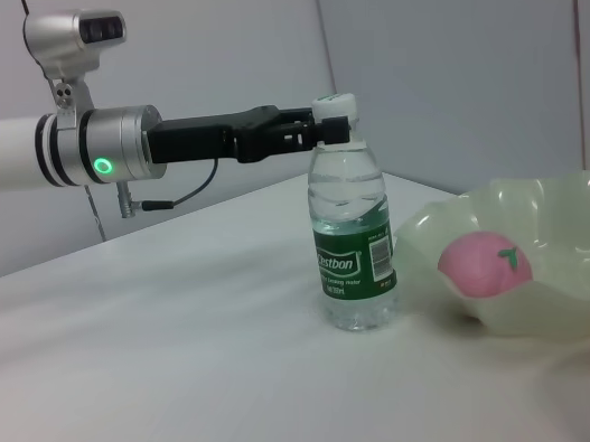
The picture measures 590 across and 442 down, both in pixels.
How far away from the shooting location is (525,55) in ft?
2.020

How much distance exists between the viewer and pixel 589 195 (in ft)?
1.883

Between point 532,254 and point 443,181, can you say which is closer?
point 532,254

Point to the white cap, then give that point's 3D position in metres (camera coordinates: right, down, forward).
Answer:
(333, 101), at (0.027, -0.086, 0.486)

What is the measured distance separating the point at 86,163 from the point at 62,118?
1.50 inches

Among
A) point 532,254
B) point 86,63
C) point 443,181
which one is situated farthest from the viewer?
point 443,181

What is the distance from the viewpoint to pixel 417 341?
0.509 m

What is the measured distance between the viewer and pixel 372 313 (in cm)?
53.3

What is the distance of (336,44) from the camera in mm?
901

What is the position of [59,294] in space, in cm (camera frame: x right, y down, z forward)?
(-25.3, 8.0, 73.2)

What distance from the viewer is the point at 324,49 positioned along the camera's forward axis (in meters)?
0.936

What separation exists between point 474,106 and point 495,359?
0.318 m

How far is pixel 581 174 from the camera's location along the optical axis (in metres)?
0.584

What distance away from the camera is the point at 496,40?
64.3 cm

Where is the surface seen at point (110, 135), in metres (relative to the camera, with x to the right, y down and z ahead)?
(-0.137, -0.063, 0.505)

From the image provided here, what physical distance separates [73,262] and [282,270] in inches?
11.43

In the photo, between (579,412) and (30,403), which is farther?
(30,403)

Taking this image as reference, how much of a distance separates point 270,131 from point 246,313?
192 millimetres
